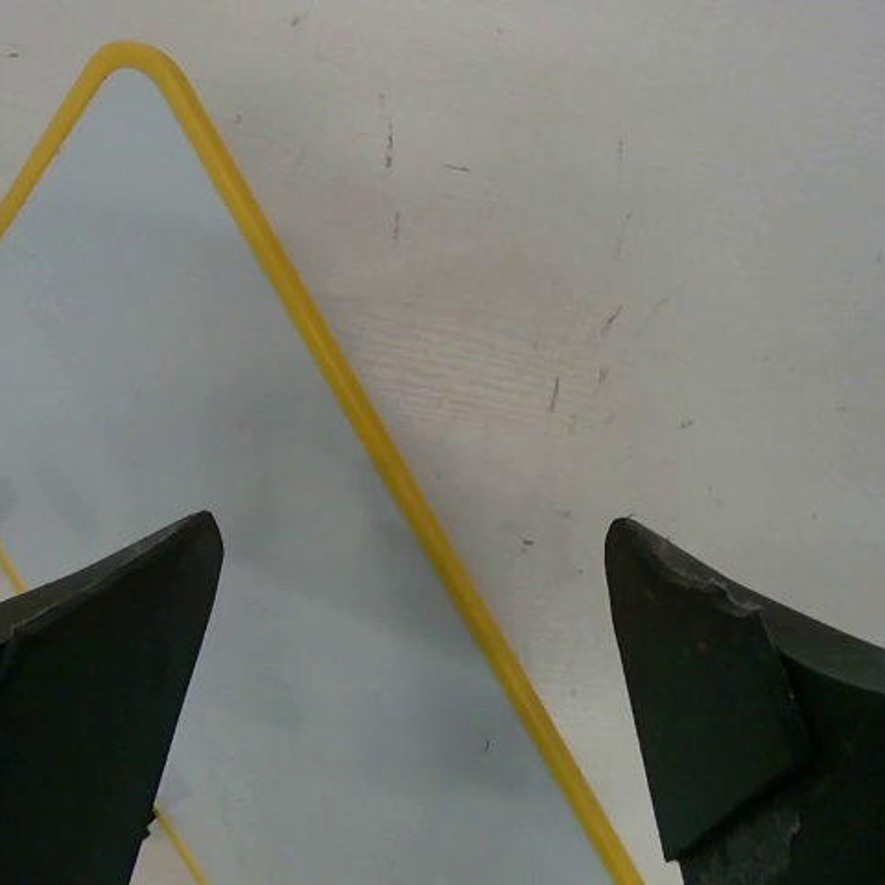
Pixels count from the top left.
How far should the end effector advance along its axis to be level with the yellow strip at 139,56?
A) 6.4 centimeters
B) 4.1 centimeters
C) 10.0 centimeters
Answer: C)
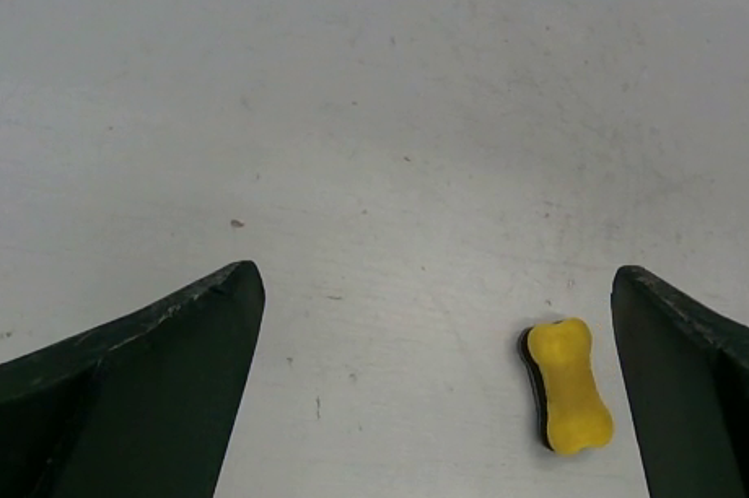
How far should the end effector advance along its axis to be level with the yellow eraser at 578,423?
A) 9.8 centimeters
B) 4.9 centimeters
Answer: B)
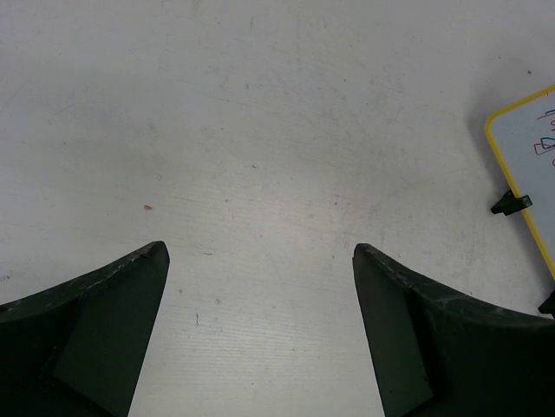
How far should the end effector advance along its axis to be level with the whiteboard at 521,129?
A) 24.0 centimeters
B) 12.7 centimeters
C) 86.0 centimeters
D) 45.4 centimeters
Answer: A)
